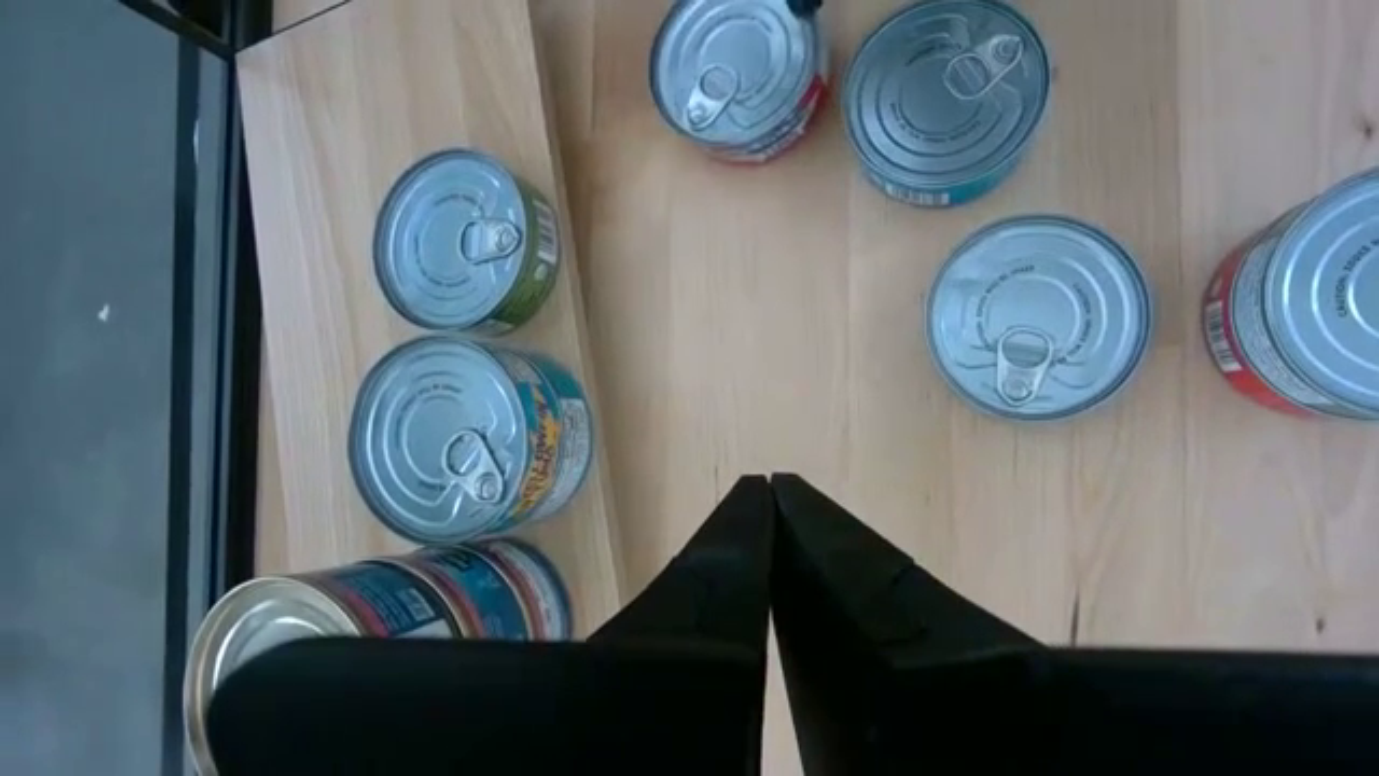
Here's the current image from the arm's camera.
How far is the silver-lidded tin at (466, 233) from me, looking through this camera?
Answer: 32.2cm.
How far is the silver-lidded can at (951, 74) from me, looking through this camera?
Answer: 30.2cm.
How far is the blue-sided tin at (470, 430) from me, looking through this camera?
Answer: 27.9cm.
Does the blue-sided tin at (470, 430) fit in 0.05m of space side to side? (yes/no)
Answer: No.
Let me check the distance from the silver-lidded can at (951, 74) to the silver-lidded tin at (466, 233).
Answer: 22.8cm.
